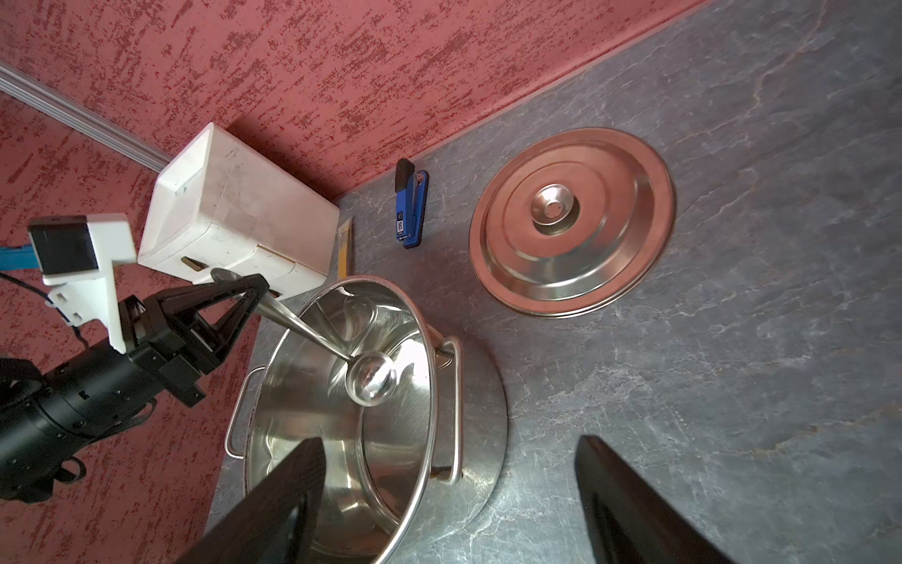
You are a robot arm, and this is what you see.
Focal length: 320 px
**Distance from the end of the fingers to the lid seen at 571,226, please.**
about 14.1 inches

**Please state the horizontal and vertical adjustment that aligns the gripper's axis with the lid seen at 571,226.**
right: 6.1 inches; down: 1.5 inches

